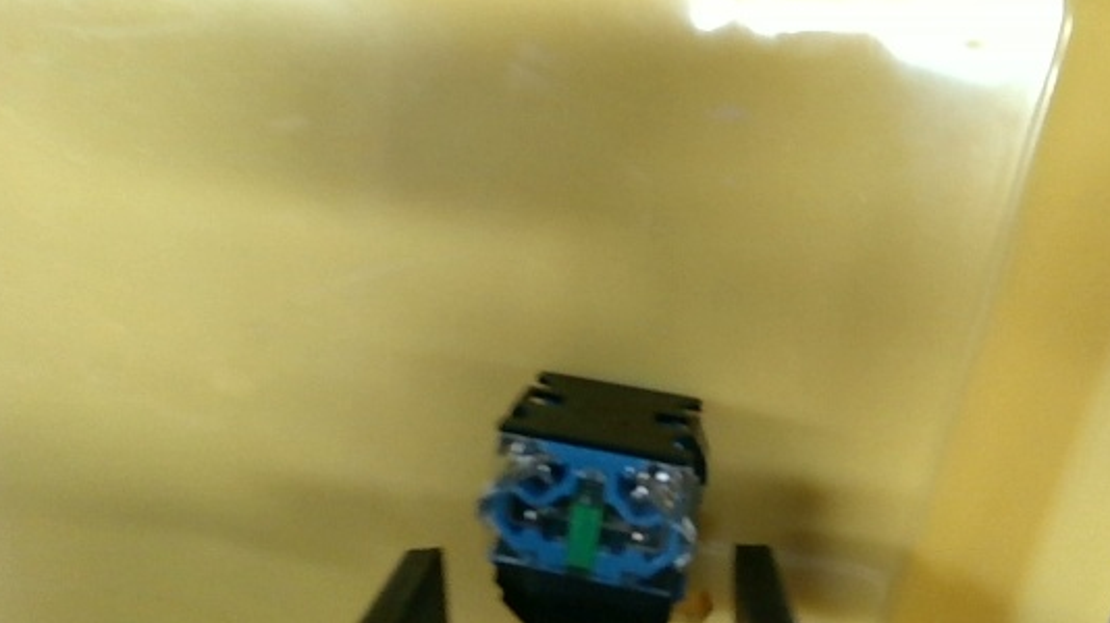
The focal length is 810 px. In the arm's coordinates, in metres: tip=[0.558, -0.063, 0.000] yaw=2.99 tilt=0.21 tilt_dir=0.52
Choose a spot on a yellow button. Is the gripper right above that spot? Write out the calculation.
Yellow button: pixel (591, 526)
Spot straight below the gripper: (588, 588)
Gap right in the picture ≈ 0.007 m
Gap up in the picture ≈ 0.028 m
Picture right, in the arm's axes = (cos(yaw), sin(yaw)) = (cos(2.99), sin(2.99)) = (-0.989, 0.151)
Picture up, in the arm's axes = (-sin(yaw), cos(yaw)) = (-0.151, -0.989)
Move = gap right * picture right + gap up * picture up = 0.007 * (-0.989, 0.151) + 0.028 * (-0.151, -0.989) = (-0.011, -0.027) m
Goal = tip + move = (0.558, -0.063) + (-0.011, -0.027) = (0.547, -0.090) m
Length of the move = sqrt((-0.011)^2 + (-0.027)^2) = 0.029 m
Lined up (within 0.02 m)? 0.029 >= 0.02, so no
